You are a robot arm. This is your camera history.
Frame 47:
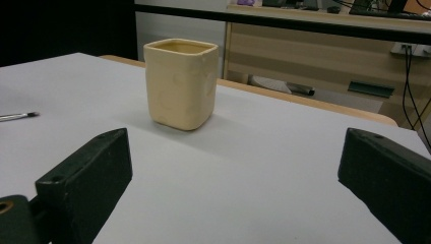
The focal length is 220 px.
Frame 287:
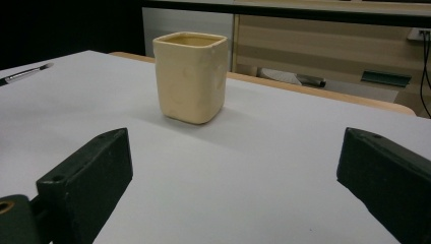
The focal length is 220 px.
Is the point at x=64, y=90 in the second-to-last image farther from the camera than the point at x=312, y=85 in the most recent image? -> nope
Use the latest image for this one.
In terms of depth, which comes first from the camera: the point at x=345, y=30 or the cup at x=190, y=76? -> the cup at x=190, y=76
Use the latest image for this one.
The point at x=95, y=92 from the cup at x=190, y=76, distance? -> 23 centimetres
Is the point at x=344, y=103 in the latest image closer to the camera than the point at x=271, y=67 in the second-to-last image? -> yep
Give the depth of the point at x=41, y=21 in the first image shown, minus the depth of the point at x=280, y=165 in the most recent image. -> 96 centimetres
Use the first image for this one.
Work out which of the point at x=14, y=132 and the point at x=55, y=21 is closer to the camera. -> the point at x=14, y=132
